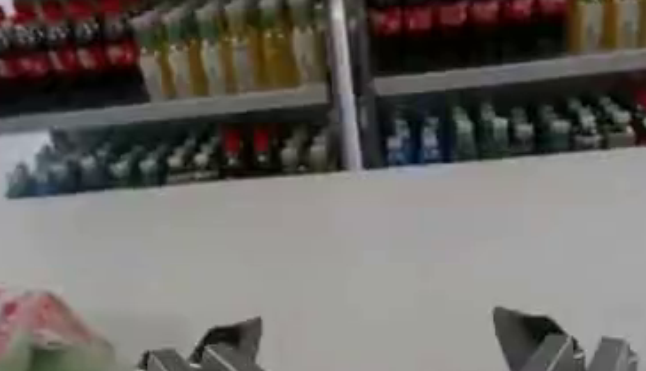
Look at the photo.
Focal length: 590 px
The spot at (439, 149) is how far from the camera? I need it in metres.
1.377
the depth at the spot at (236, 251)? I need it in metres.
0.531
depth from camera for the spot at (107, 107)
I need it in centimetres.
142.4
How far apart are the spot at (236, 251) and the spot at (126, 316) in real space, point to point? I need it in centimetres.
11.0
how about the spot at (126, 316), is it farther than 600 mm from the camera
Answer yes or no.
No
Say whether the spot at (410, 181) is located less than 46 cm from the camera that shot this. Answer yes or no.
No
